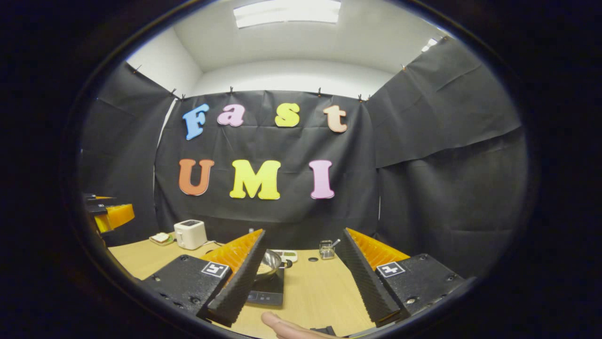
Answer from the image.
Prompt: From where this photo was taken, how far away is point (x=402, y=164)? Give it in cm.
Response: I'd say 80.9 cm.

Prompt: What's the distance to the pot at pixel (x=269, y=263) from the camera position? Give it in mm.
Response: It's roughly 527 mm from the lens.

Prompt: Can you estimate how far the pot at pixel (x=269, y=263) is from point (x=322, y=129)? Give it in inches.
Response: Straight line: 43.2 in.

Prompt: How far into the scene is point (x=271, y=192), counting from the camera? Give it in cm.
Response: It's 104.0 cm away.

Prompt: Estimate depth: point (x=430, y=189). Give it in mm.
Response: Around 564 mm.

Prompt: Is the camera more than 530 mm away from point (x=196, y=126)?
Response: yes

